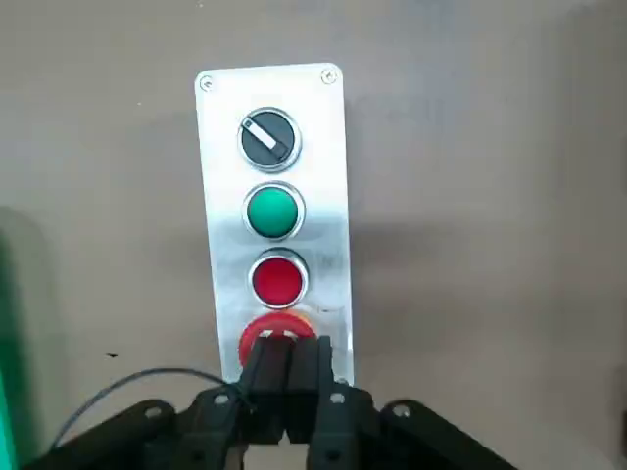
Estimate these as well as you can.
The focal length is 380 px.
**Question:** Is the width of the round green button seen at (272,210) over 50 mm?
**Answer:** no

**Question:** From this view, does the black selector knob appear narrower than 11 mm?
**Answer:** no

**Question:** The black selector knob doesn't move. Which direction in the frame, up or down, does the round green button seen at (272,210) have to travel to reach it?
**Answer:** up

